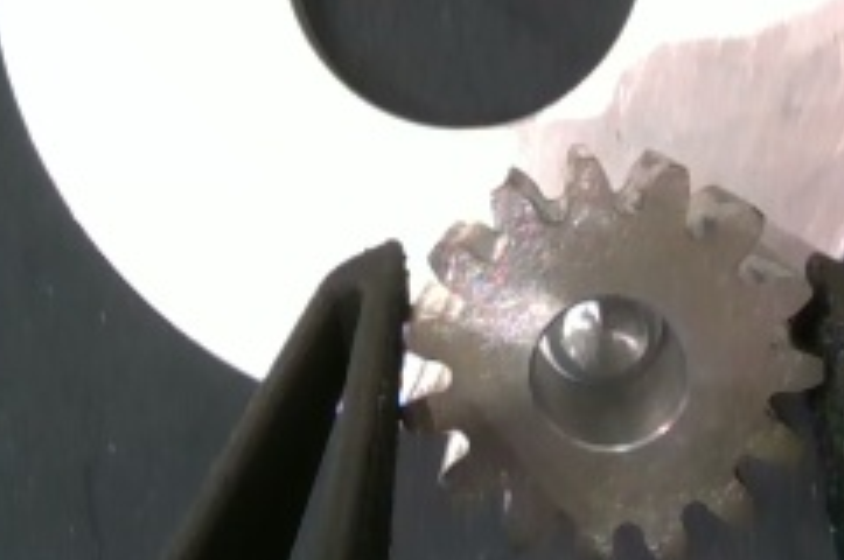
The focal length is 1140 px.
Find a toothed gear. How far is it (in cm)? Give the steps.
Location: (611, 358)
Opposite edges: (563, 525), (671, 163)
Apparent size = √((671 − 563)² + (525 − 163)²) = 378 px
Actual size ≈ 3.7 cm
Distance = focal length × actual size ÷ apparent size = 1140 × 3.7 ÷ 378 = 11.2 cm
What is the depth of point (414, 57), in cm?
16.5
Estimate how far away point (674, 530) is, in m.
0.112
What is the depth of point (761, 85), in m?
0.155
